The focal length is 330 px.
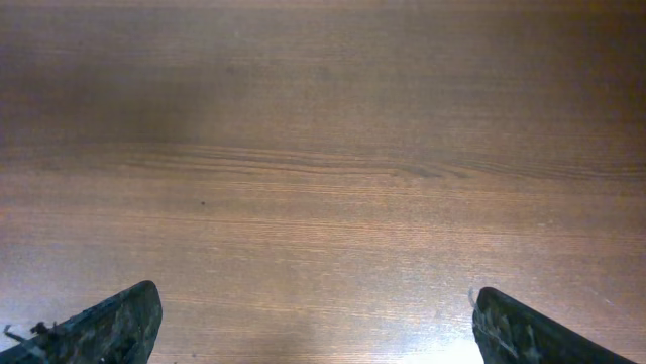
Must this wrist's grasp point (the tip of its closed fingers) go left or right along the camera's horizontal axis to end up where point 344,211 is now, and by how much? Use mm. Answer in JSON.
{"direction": "right", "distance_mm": 33}

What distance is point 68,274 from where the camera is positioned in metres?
0.420

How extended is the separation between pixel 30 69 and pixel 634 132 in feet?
2.938

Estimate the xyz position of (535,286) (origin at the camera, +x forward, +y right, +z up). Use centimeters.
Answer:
(41.0, 27.2, -13.3)

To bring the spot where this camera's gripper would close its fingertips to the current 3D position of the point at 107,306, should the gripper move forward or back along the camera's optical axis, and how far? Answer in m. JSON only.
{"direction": "back", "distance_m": 0.021}

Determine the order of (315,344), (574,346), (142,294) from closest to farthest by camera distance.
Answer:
1. (574,346)
2. (142,294)
3. (315,344)

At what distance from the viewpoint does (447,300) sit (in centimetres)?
40.7

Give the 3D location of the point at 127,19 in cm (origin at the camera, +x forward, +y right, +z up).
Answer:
(51.9, -30.8, 25.8)

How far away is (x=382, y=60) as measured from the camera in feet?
1.622

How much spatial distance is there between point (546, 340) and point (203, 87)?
0.504 metres

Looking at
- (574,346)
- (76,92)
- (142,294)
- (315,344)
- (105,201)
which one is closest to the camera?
(574,346)

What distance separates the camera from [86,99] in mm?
483

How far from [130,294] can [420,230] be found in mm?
393

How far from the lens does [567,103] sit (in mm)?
473

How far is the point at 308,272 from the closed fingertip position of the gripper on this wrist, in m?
0.333

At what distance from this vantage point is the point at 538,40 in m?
0.501

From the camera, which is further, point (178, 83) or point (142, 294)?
point (178, 83)

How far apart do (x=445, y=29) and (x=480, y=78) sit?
9.6 cm

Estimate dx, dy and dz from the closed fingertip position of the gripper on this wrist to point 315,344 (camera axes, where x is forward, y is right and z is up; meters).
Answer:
(0.302, -0.006, -0.163)

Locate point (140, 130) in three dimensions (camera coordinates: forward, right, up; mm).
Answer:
(469, -258, 73)

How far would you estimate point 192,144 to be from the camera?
46.3 centimetres

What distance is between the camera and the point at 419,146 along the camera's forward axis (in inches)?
18.06

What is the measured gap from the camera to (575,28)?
50.6 cm

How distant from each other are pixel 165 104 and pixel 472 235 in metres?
0.468

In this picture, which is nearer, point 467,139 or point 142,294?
point 142,294

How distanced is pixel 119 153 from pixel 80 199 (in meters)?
0.080

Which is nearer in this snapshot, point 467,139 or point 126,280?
point 126,280
